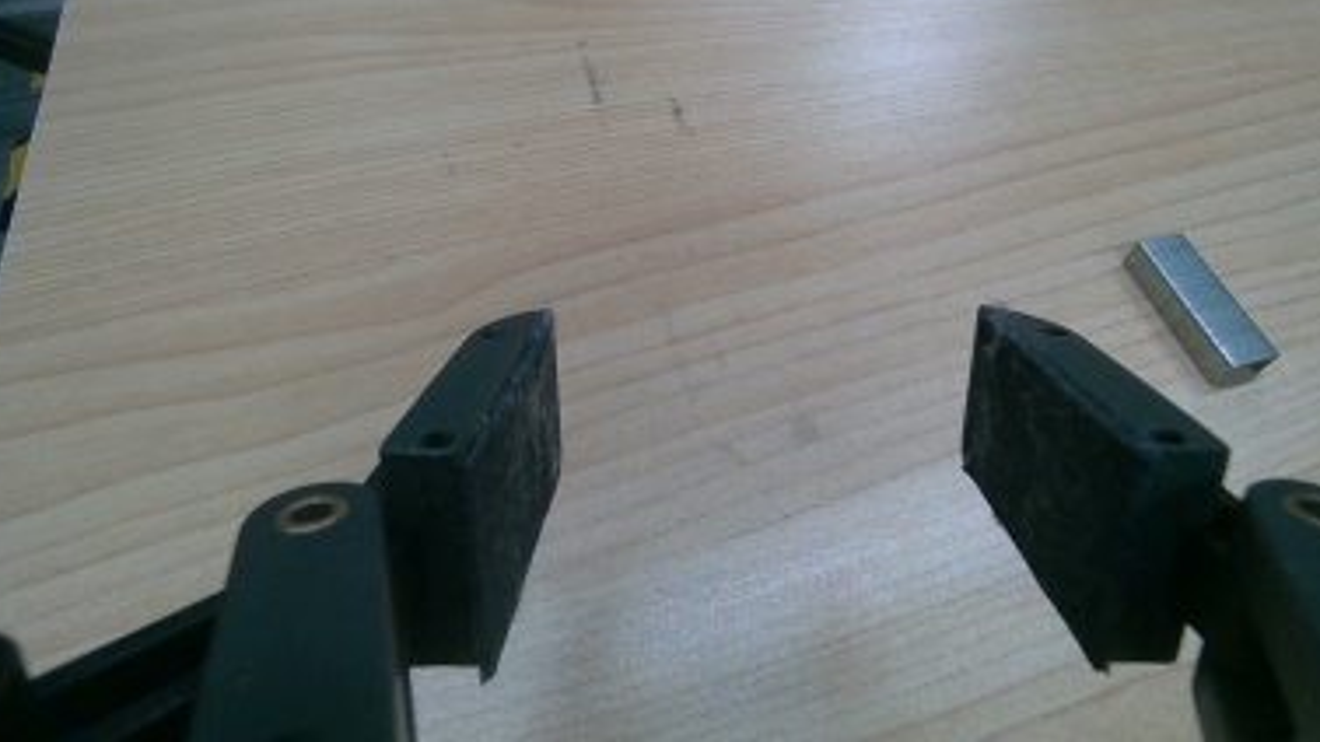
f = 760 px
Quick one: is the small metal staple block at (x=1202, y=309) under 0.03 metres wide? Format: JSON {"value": true}
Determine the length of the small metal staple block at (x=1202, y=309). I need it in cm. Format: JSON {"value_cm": 3.7}
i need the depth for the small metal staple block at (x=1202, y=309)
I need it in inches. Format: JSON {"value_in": 6.6}
